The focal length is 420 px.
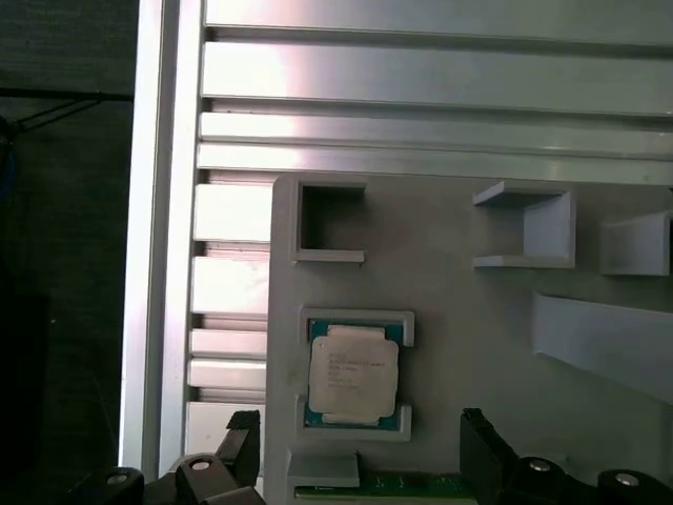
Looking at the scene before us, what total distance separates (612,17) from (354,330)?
22.5cm

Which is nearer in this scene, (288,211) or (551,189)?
(551,189)

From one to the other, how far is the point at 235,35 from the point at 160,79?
0.049 metres

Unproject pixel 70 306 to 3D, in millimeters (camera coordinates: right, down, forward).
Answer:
(-686, 130, 1076)

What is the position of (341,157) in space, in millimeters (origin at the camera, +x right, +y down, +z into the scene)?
(4, -55, 230)

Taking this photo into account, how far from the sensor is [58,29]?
3.603ft

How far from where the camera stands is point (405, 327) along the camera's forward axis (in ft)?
0.686

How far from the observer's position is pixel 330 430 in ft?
0.685

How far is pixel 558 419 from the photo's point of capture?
220mm

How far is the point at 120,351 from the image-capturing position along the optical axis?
3.513 ft

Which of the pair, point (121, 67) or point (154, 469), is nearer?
point (154, 469)

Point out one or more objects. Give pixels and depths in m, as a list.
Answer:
- grey holder (408, 327): 0.209 m

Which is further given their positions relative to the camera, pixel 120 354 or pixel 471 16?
pixel 120 354

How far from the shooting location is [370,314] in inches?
8.24

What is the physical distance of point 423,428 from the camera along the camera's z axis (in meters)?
0.219

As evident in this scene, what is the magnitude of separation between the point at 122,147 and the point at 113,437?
0.752 metres

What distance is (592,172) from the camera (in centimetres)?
22.9

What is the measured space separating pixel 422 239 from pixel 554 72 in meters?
0.121
